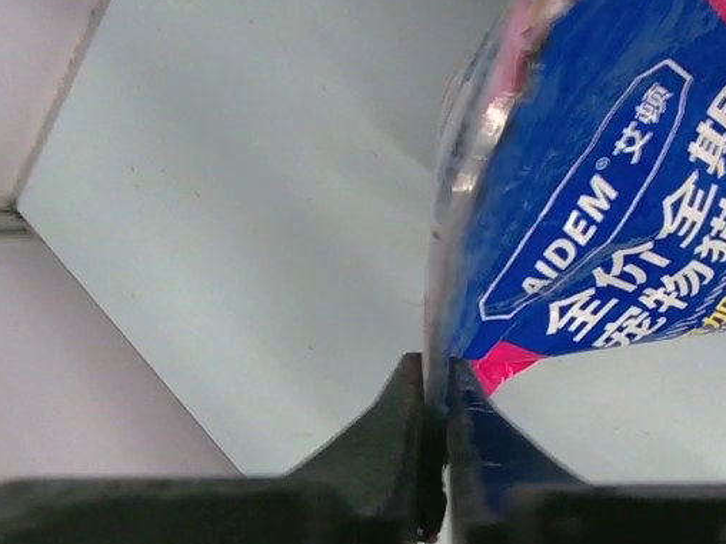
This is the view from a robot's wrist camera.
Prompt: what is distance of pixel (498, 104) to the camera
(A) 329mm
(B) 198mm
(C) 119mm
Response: (C) 119mm

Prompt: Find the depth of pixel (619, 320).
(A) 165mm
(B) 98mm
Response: (A) 165mm

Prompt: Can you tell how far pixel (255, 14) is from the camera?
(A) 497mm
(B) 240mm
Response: (A) 497mm

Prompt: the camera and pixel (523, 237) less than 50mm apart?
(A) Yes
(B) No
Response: (B) No

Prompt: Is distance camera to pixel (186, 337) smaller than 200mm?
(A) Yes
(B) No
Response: (B) No

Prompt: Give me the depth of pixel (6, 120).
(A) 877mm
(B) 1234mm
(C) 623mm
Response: (C) 623mm

